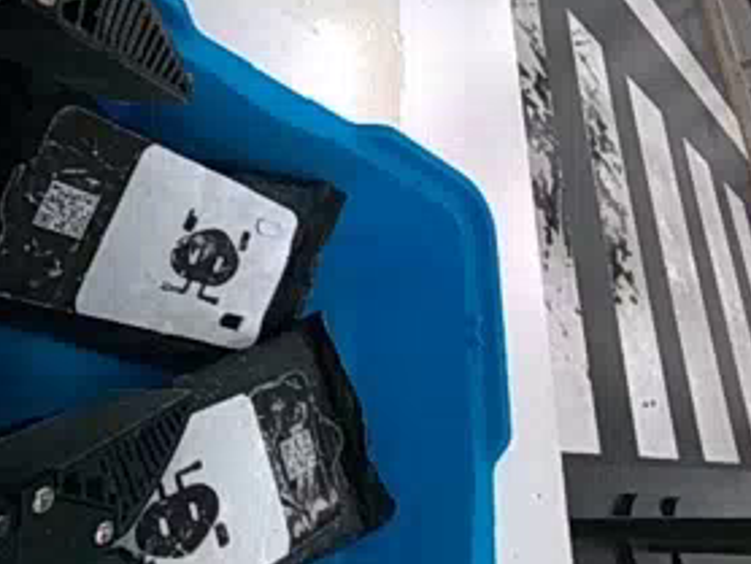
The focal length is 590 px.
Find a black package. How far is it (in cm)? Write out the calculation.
Location: (125, 238)
Edges: (90, 346), (140, 139)
Span in the image = √((140 - 90)² + (346 - 139)²) = 213 px
Physical span ≈ 6.9 cm
Distance from the camera = focal length × physical span / span in the image = 590 × 6.9 / 213 = 19.1 cm
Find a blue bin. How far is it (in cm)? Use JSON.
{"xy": [406, 292], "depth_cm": 27.5}
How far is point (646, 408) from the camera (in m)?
2.359
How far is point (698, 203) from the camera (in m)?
3.938
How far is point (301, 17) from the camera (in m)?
0.336
